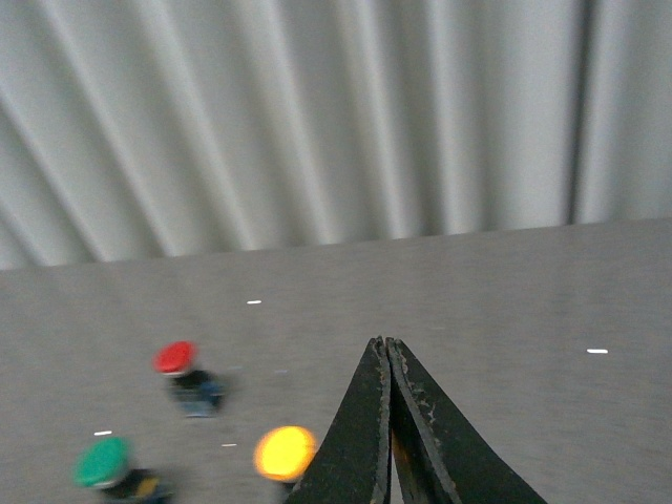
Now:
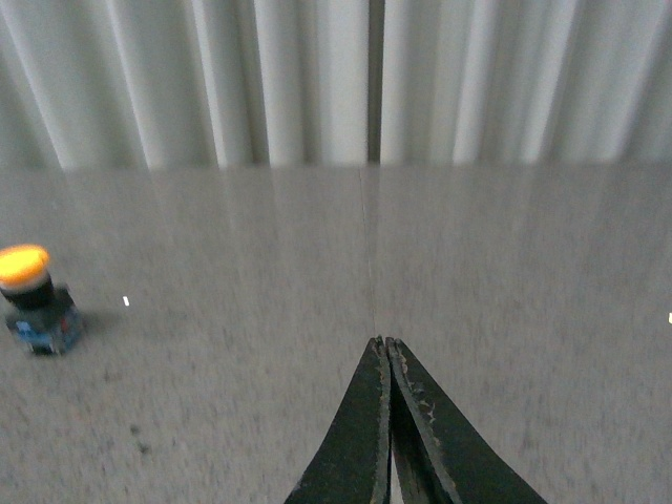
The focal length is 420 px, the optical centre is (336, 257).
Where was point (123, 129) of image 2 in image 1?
[299, 207]
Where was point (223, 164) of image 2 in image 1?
[399, 235]
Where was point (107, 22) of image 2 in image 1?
[287, 116]
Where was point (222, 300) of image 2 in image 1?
hidden
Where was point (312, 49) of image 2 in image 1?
[498, 110]
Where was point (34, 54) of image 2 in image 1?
[225, 155]
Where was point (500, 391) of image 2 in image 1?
out of view
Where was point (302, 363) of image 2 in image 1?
out of view
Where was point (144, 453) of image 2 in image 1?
out of view
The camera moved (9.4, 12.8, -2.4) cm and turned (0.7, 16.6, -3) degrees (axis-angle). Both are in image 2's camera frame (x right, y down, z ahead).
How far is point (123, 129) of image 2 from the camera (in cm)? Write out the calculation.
Same point in image 1: (299, 207)
Lens distortion: small
Without the rotation = (299, 207) rotated by (-0.7, -16.6, 3) degrees = (172, 204)
Parallax in y = 204 − 129 = 75 px
Pixels from centre = 204 − 257 = -53 px
Depth = (focal length × move down − pixels from centre × move ahead) ÷ parallax = (420 × 12.8 − (-53) × (-2.4)) ÷ 75 = (5376 − 127.2) ÷ 75 = 5248.8 ÷ 75 = 70.0 cm
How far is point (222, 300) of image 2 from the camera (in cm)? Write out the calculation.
Same point in image 1: hidden, so can't triangulate
Depth ≈ 37.5 cm
